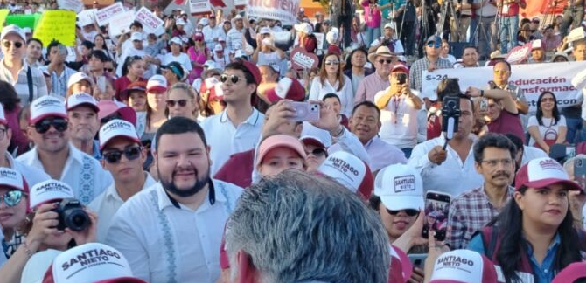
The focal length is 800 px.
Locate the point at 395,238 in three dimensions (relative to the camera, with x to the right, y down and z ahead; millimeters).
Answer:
(526, 495, 4094)

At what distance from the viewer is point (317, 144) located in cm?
484

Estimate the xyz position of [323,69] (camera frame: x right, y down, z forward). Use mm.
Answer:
(360, -863, 9580)

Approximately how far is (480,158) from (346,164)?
1443mm

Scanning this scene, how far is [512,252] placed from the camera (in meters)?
3.72

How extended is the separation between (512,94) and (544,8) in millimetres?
16046

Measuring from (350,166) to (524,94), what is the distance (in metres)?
6.28

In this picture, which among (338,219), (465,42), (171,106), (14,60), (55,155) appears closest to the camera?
(338,219)

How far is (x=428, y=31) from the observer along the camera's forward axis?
19080 mm

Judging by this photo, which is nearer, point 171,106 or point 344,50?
point 171,106

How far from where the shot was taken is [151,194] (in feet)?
12.4

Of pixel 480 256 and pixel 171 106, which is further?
pixel 171 106

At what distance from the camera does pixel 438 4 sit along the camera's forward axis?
19.8 metres

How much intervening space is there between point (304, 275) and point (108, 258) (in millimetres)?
1311

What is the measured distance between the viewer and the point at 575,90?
9.39m

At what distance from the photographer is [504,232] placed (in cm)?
384

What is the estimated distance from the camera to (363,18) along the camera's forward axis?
21479 mm

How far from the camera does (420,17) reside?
19237 millimetres

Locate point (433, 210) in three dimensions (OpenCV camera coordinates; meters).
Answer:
(0.78, 0.39, 4.43)

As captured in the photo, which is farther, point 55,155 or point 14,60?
point 14,60

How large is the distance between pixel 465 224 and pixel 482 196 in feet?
0.75

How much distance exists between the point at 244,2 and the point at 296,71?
5.97m

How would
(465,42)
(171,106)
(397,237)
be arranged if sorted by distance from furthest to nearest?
(465,42) > (171,106) > (397,237)
